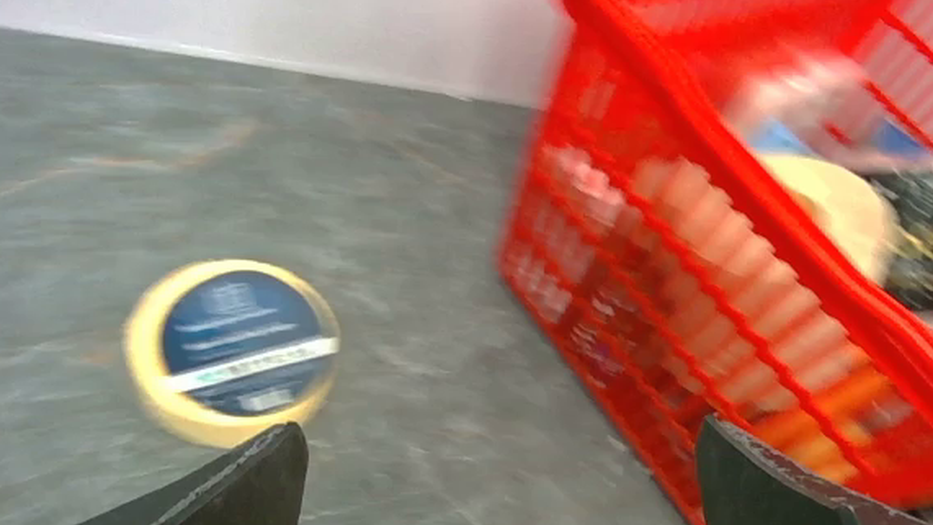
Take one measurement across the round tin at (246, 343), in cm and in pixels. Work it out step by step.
Actual size: about 11.2 cm
Endpoints: (133, 381), (334, 315)
Size in the image = sqrt((334 - 133)^2 + (381 - 315)^2) = 212 px
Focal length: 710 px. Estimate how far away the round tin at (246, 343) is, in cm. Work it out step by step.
Distance from the camera = focal length * actual size / size in the image = 710 * 11.2 / 212 = 37.5 cm
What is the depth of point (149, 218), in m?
0.461
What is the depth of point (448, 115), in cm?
60.5
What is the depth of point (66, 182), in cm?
45.4
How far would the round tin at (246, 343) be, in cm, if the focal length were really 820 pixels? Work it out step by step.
Distance from the camera = focal length * actual size / size in the image = 820 * 11.2 / 212 = 43.3 cm
